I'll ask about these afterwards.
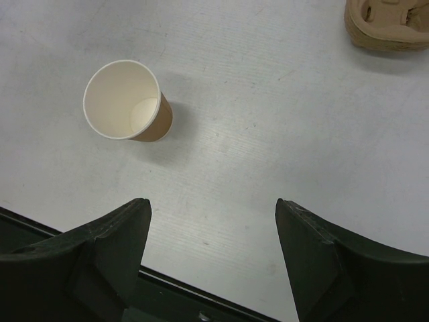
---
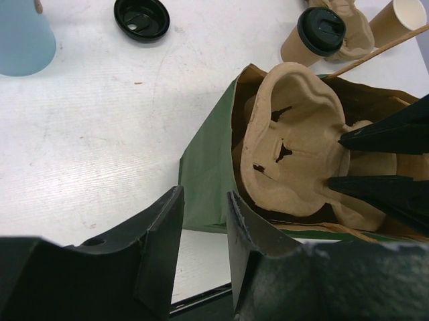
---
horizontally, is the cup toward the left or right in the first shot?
Left.
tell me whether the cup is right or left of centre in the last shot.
Right.
